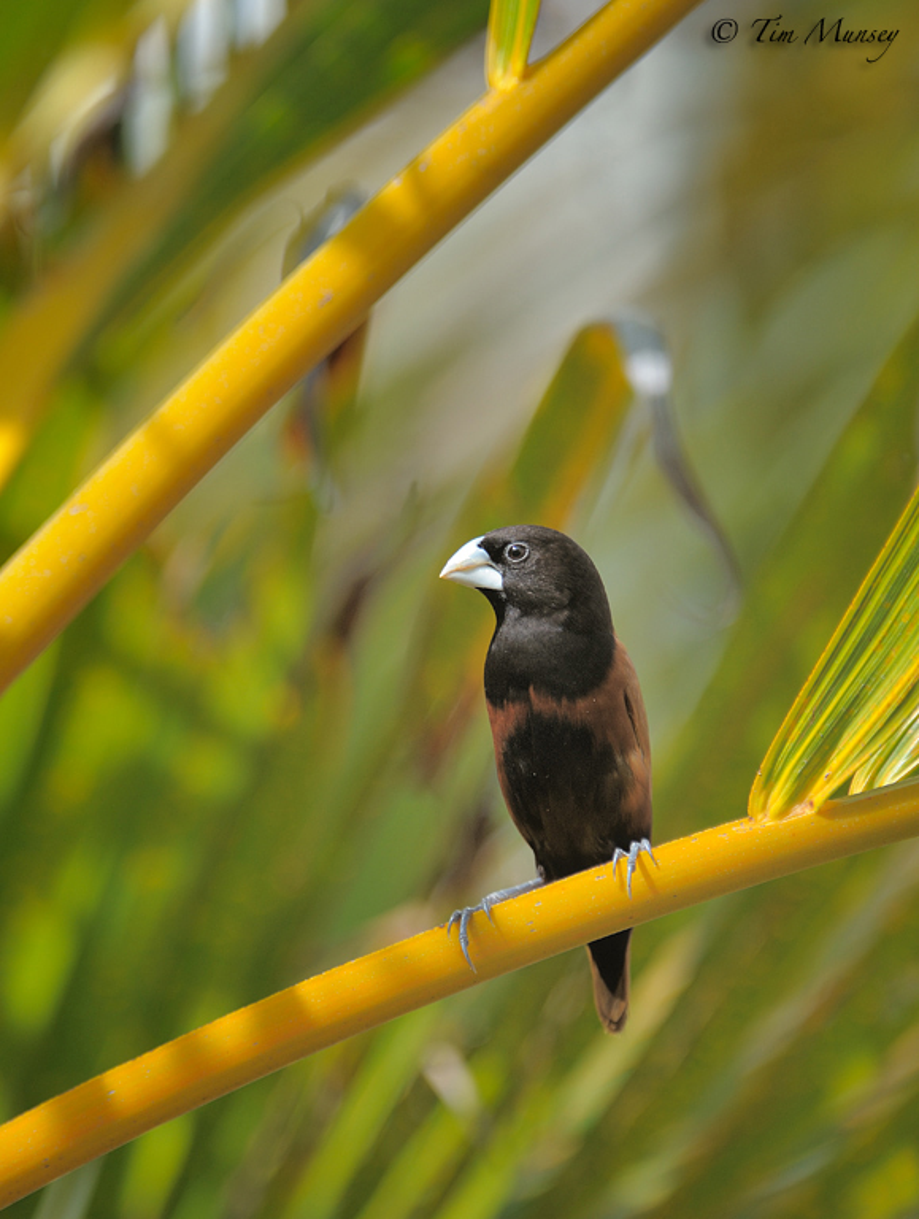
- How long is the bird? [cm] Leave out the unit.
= 10.8
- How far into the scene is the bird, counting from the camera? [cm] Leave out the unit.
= 30.8
